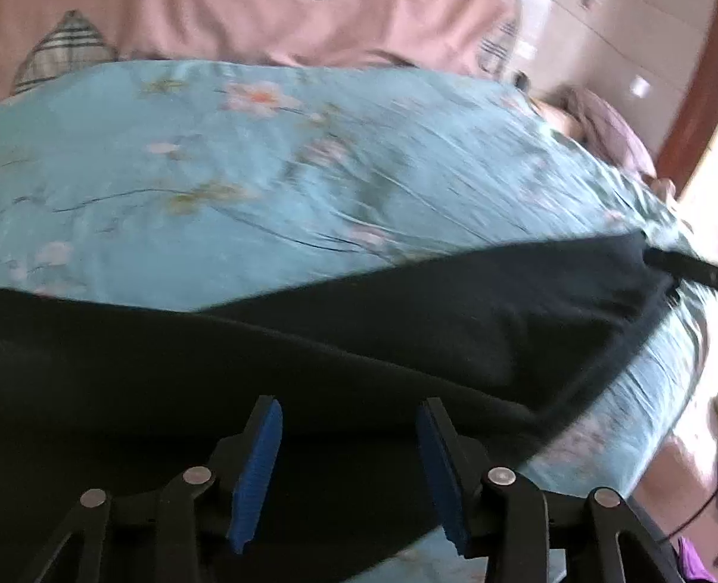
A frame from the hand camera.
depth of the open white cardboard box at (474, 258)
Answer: not found
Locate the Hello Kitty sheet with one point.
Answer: no Hello Kitty sheet in view
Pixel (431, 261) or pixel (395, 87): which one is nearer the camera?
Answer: pixel (431, 261)
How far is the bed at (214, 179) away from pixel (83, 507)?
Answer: ~0.308 m
